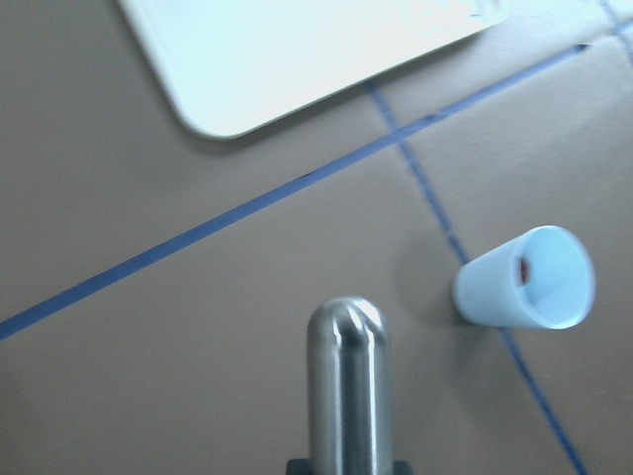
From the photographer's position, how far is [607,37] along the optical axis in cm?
58.9

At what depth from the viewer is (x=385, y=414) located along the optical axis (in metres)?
0.161

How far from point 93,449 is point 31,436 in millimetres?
36

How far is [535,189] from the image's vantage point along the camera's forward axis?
47.6cm

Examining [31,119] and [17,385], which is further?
[31,119]

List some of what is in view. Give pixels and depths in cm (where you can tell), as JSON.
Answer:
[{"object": "muddler", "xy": [346, 387], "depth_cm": 11.3}, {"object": "cup", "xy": [524, 280]}]

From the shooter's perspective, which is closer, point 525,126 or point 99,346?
point 99,346

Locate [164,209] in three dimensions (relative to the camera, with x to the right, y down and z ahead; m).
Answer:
(-0.111, -0.022, 0.334)

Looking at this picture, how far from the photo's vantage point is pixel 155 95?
0.352m

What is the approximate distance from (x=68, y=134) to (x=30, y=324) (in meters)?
0.132

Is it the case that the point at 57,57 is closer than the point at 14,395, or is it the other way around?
the point at 14,395

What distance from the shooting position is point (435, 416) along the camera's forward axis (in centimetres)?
37.1

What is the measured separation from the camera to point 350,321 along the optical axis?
0.123m

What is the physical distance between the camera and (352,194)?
395 millimetres

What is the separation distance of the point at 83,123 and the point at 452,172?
0.318m

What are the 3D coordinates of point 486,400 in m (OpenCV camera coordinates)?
(0.144, 0.136, 0.392)

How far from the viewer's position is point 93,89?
33.6 centimetres

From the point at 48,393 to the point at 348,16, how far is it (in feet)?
1.298
